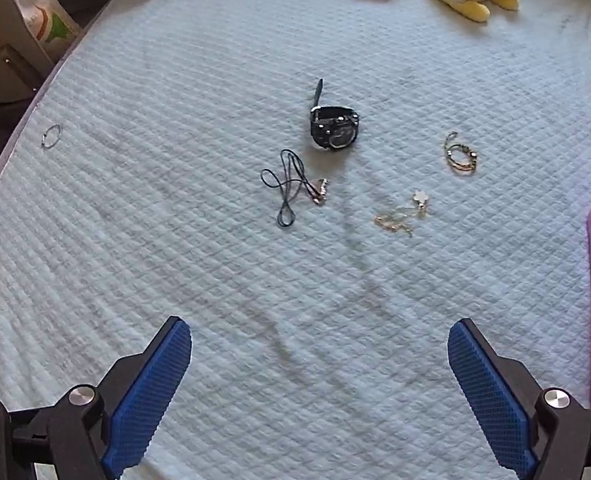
Operator: For this image, determine the depth of point (428, 352).
Robot: Its depth is about 0.375 m.
Operator: Of point (321, 244) and point (430, 392), which one is farther from the camera?
Robot: The more distant is point (321, 244).
Operator: what depth is point (240, 244) at
Robot: About 0.442 m from the camera.
Operator: In this image, is point (264, 435) over 0.7 m away from the camera?
Robot: no
Operator: Check whether the distance from the camera to point (242, 24) is below 0.31 m.
Robot: no
Operator: Guess how far point (572, 9) is from the lens.
Robot: Looks like 0.683 m.
Operator: Point (264, 435) is how far from point (240, 244)?
Robot: Best guess: 0.223 m.
